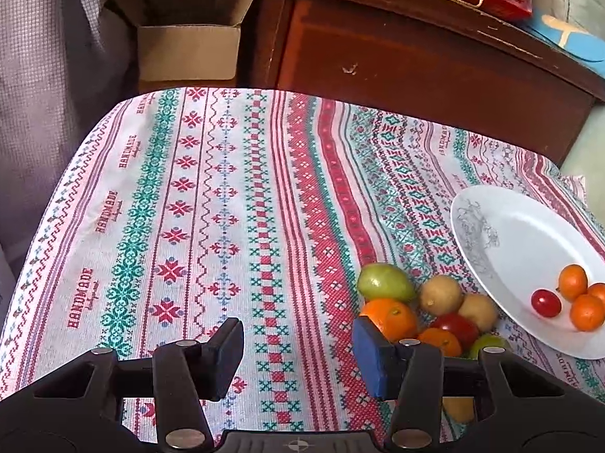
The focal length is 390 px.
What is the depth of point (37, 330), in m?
0.161
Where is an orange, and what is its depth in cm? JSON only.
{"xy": [588, 316], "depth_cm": 23.5}
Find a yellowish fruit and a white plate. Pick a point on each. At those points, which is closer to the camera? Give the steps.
Yellowish fruit: pixel (441, 295), depth ≈ 22.4 cm
White plate: pixel (516, 246), depth ≈ 31.1 cm
Comparison: 22.4 < 31.1
Closer: yellowish fruit
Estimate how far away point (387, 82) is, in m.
0.360
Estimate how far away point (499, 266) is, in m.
0.283
